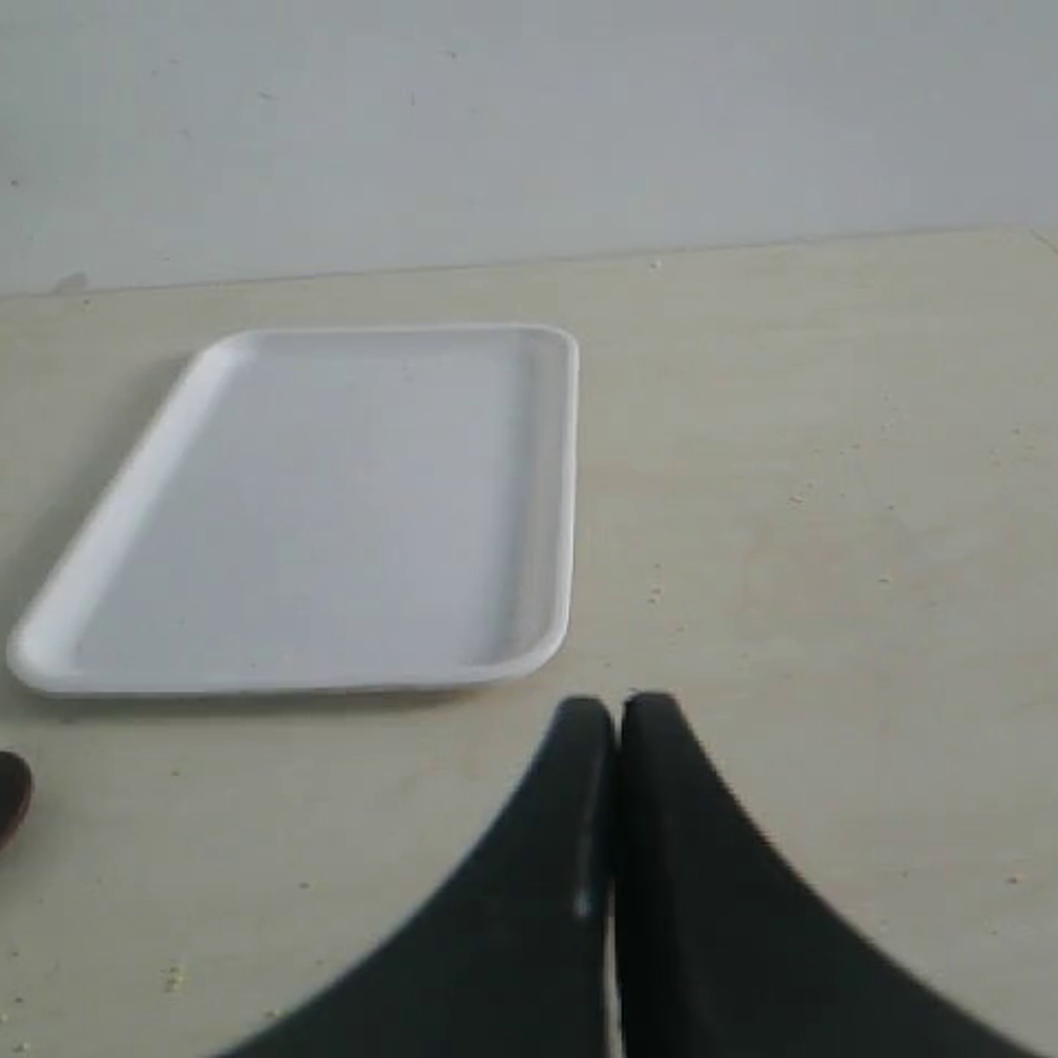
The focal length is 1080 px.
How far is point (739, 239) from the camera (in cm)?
68.2
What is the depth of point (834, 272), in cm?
65.1
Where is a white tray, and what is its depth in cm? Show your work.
Location: (336, 512)
Edge pixels: (91, 516), (572, 502)
Size in pixels = √((572 − 91)² + (516 − 502)²) = 481 px
Actual size ≈ 19.4 cm
Distance = focal length × actual size / size in pixels = 1080 × 19.4 / 481 = 43.6 cm
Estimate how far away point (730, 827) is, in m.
0.088
